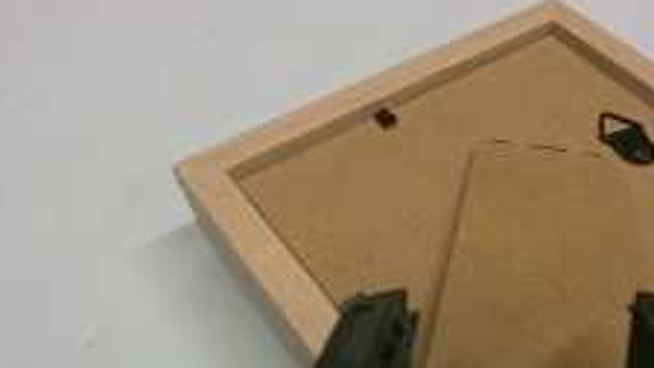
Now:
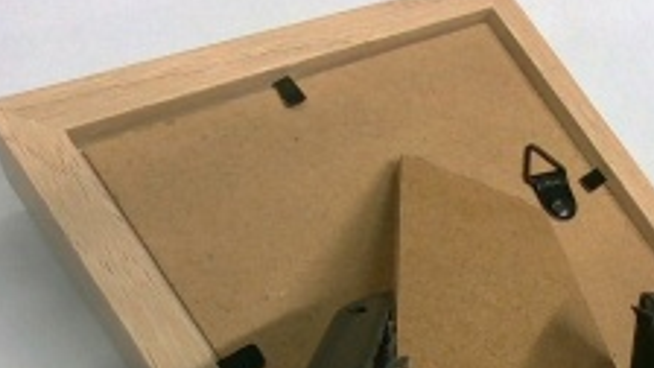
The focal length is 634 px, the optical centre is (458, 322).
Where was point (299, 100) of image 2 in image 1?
[393, 122]
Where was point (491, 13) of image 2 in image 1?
[554, 24]
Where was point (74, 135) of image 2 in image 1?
[231, 174]
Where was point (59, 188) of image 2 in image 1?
[221, 206]
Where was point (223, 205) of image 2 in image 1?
[338, 202]
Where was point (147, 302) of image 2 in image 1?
[281, 269]
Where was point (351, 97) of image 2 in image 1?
[436, 111]
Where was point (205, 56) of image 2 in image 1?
[319, 105]
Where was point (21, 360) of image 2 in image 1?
[216, 358]
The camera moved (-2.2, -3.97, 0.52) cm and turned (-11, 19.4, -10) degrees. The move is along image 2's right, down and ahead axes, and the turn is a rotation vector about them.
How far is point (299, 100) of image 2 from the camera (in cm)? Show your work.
Same point in image 1: (393, 122)
Lens distortion: small
Without the rotation = (393, 122) rotated by (11, -19.4, 10) degrees = (199, -81)
Parallax in y = -81 - 100 = -181 px
Pixels from centre = -81 - 322 = -403 px
Depth = (focal length * move down - pixels from centre * move ahead) / parallax = (634 * (-3.97) - (-403) * 0.52) / (-181) = (-2516.98 - (-209.56)) / (-181) = -2307.42 / (-181) = 12.7 cm
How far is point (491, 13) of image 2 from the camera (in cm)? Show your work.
Same point in image 1: (554, 24)
Lens distortion: small
Without the rotation = (554, 24) rotated by (11, -19.4, 10) degrees = (404, -133)
Parallax in y = -133 - 13 = -146 px
Pixels from centre = -133 - 322 = -455 px
Depth = (focal length * move down - pixels from centre * move ahead) / parallax = (634 * (-3.97) - (-455) * 0.52) / (-146) = (-2516.98 - (-236.6)) / (-146) = -2280.38 / (-146) = 15.6 cm
